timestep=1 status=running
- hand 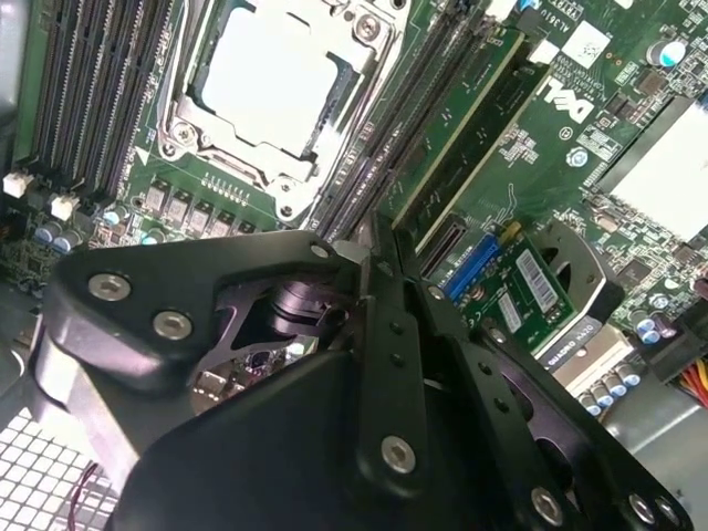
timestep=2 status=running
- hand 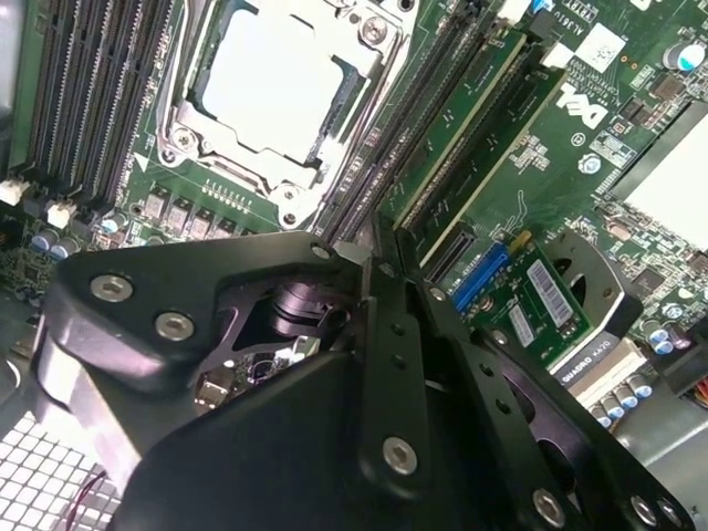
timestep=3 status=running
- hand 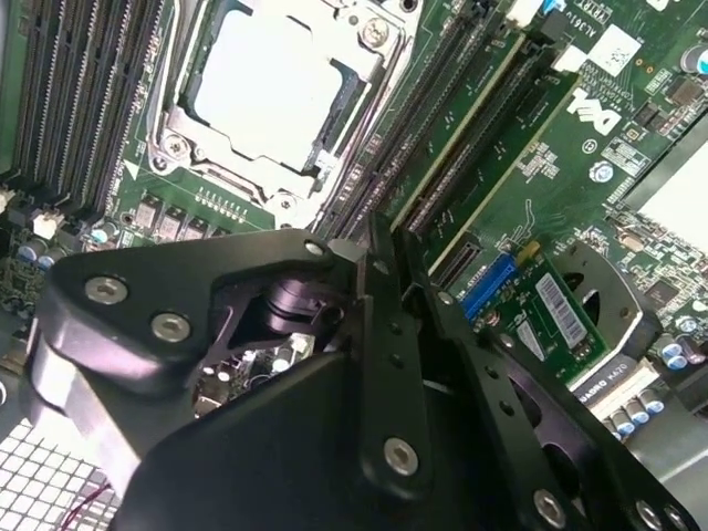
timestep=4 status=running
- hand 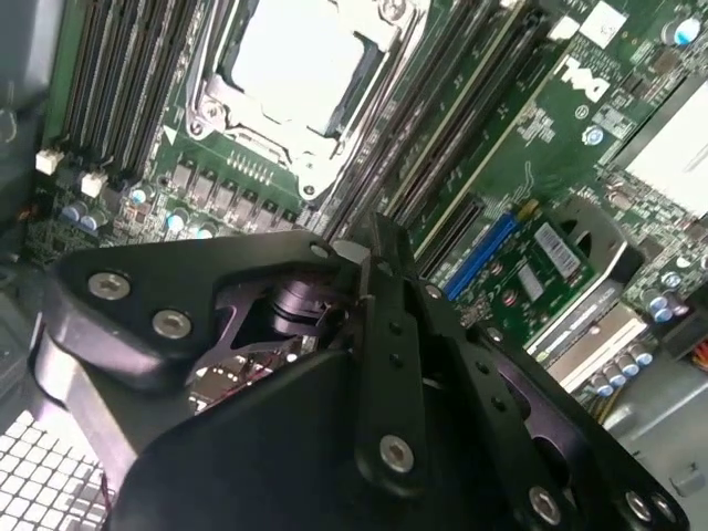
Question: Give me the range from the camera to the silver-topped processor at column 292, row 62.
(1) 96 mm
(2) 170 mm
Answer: (2)

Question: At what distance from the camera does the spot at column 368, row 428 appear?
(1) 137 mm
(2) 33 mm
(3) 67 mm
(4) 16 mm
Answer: (3)

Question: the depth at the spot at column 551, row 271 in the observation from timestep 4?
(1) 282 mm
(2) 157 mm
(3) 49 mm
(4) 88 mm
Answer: (2)

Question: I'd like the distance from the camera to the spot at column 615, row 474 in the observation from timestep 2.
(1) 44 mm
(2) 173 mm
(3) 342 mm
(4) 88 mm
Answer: (4)

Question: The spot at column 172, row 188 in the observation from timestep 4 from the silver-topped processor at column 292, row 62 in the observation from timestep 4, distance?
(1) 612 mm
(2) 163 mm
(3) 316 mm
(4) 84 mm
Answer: (4)

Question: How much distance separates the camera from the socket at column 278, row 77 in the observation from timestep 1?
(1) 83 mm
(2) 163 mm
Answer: (2)

